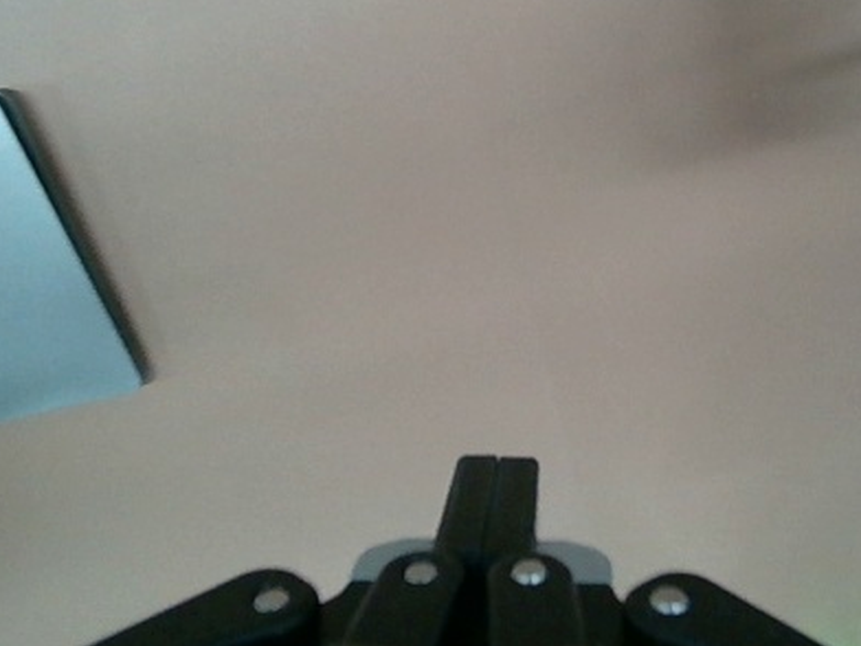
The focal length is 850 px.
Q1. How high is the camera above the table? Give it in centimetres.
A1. About 50.2 cm

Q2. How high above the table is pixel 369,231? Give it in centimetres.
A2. About 0.0 cm

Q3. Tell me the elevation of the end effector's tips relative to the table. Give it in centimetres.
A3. About 37.0 cm

